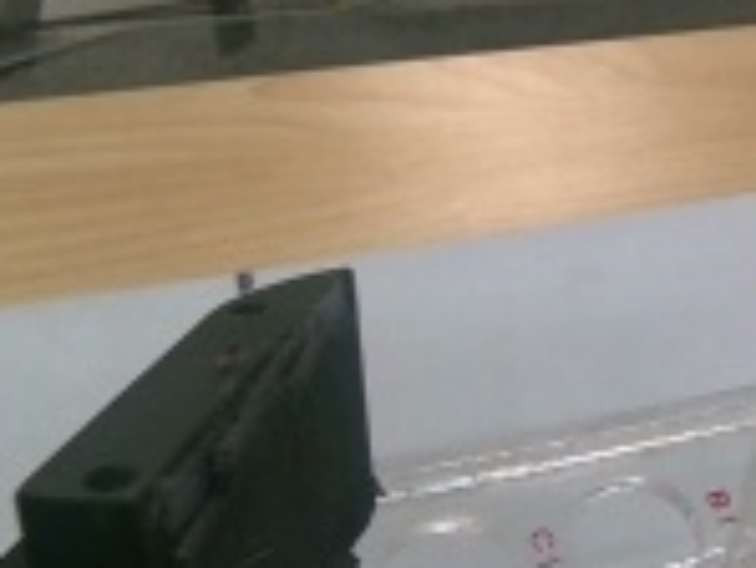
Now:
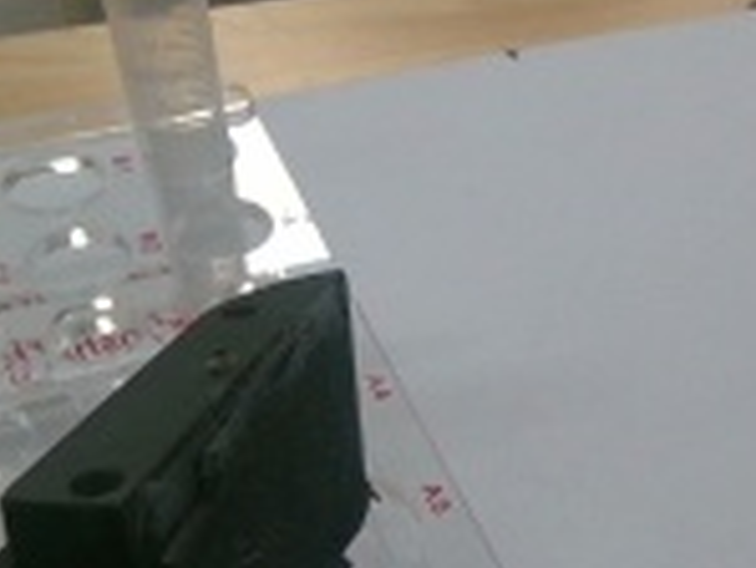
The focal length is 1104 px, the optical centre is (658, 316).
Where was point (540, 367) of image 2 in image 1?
out of view
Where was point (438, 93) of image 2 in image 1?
out of view
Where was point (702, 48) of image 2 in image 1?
out of view
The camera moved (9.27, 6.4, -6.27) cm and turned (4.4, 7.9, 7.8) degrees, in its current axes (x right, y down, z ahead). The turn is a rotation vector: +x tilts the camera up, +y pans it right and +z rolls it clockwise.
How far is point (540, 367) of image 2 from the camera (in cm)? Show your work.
In image 1: out of view, so can't triangulate
Depth by eye ≈ 27.7 cm
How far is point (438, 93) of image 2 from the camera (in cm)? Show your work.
In image 1: out of view, so can't triangulate
Depth by eye ≈ 36.4 cm
